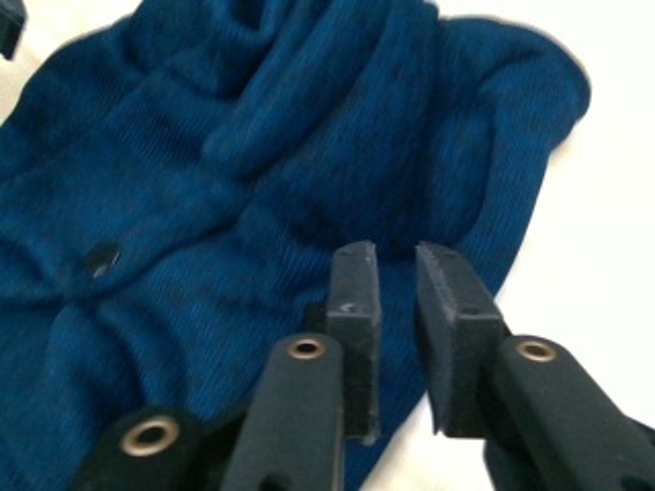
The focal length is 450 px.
(1) So how far away from us is the point at x=494, y=58 in this picture? [millimeters] Digits only.
Solution: 168
(2) How much further away from here is the point at x=33, y=219 than the point at x=473, y=291? [millimeters] Digits only.
Solution: 82
(3) Based on this photo, what's the distance between the point at x=494, y=58 and the point at x=473, y=291? [millimeters] Digits only.
Solution: 126
(4) The point at x=273, y=199 to the point at x=224, y=318, how far? [millimeters] Digits only.
Solution: 42
(5) Please determine how far apart the point at x=142, y=236 and the point at x=543, y=271 are. [millimeters] Digits only.
Solution: 139
(6) Quick one: depth of the point at x=273, y=199? [millimeters] Digits only.
Solution: 150
